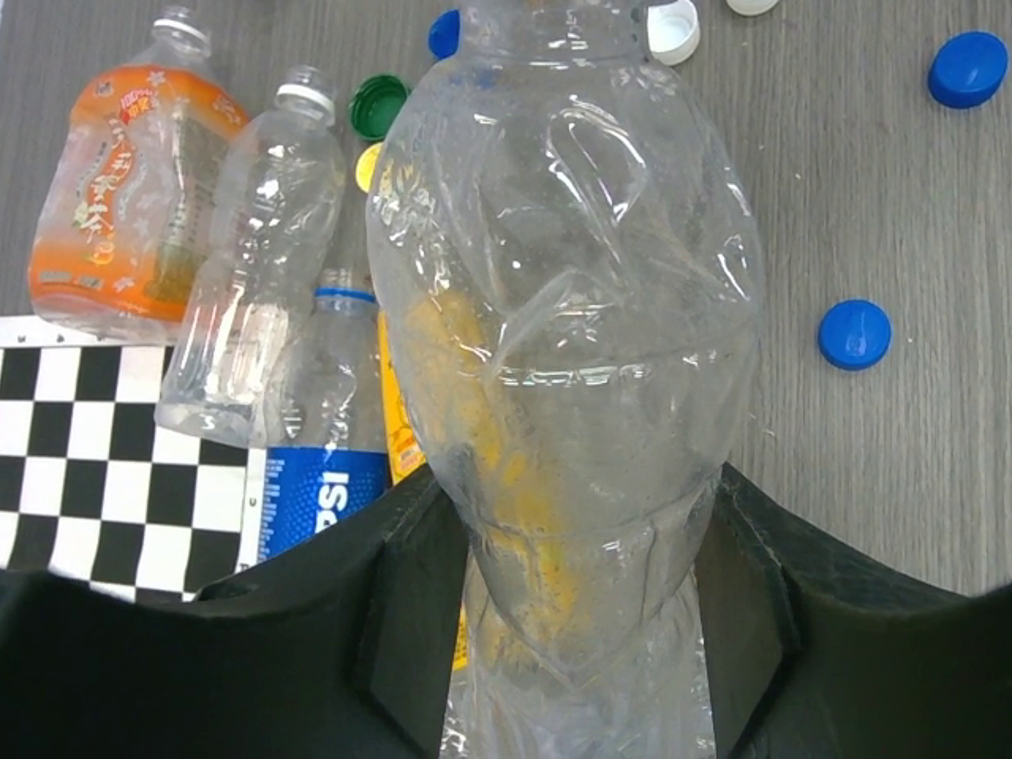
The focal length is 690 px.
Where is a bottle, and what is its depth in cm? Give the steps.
Position in the image: (285, 169)
Endpoints: (211, 440), (314, 70)
Span in the image = sqrt((314 - 211)^2 + (440 - 70)^2) = 384 px
True span: about 20.5 cm
Depth = focal length * true span / span in the image = 690 * 20.5 / 384 = 36.8 cm
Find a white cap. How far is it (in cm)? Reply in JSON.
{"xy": [675, 35], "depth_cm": 34.2}
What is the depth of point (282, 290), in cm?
36.0
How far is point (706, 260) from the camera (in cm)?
9.1
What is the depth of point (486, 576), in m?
0.11
